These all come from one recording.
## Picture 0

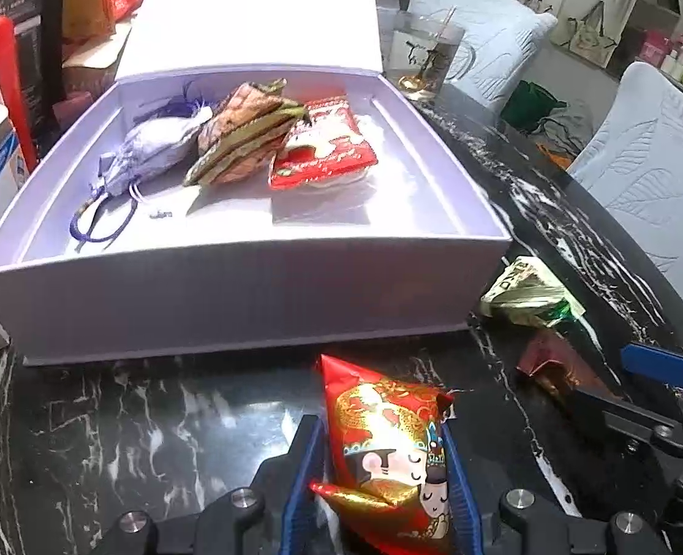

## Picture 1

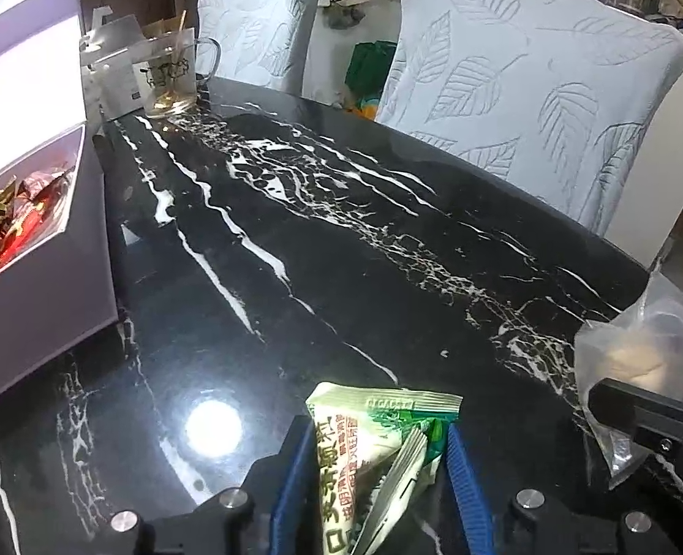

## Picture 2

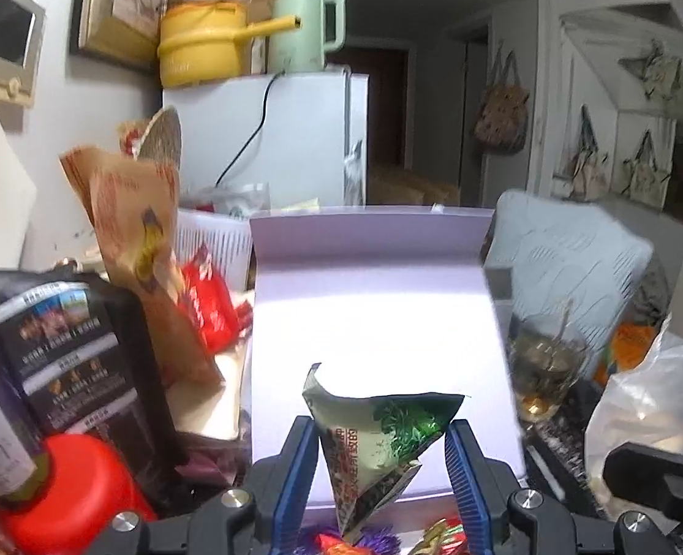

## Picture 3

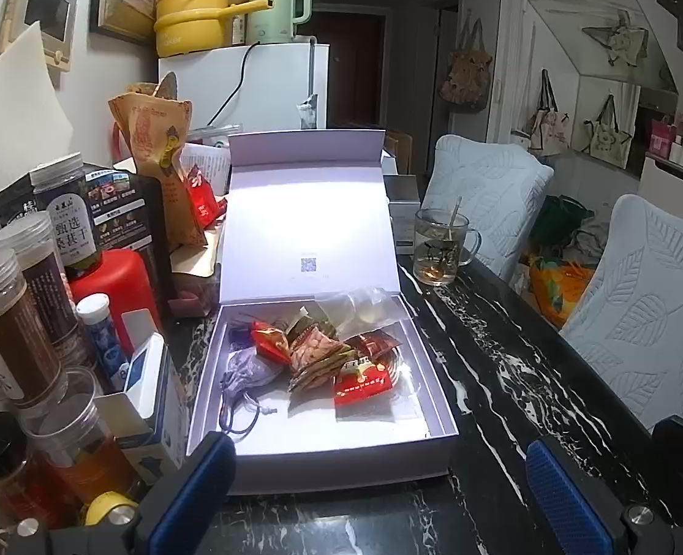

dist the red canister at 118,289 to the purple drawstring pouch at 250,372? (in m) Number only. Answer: 0.158
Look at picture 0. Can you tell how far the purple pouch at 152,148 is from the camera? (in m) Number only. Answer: 0.202
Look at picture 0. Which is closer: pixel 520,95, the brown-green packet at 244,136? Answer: brown-green packet at 244,136
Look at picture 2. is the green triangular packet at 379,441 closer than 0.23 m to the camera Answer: yes
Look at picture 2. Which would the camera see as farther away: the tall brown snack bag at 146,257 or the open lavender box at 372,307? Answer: open lavender box
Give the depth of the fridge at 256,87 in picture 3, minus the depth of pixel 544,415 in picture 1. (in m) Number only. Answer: 0.863
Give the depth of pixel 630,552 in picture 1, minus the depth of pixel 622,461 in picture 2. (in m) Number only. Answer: -0.031
